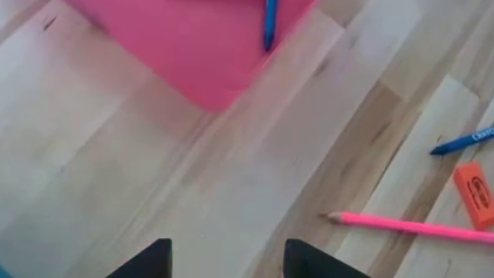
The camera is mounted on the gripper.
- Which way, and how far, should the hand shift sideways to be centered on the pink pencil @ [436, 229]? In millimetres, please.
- 162 mm right
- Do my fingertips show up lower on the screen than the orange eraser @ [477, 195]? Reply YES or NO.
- YES
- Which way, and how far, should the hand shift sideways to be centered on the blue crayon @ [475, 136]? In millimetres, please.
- 209 mm right
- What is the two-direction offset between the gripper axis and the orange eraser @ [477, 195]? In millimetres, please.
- 201 mm right, 45 mm down
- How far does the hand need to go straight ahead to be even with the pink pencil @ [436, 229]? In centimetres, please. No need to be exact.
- 15 cm
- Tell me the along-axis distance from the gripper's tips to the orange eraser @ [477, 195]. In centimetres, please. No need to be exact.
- 17 cm
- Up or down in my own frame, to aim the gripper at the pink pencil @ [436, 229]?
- down
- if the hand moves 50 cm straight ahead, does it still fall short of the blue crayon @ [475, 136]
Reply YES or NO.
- NO
